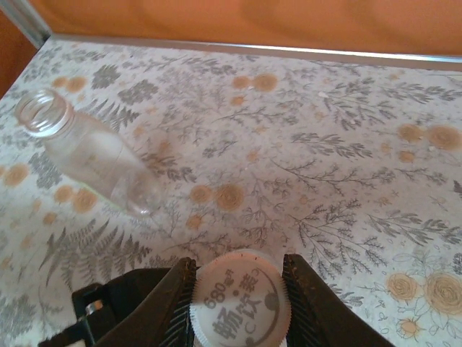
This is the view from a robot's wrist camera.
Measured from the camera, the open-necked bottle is 25 cm away.
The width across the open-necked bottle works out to 6 cm.
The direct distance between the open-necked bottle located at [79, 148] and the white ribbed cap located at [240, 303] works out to 24 cm.
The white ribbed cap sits 7 cm from the camera.
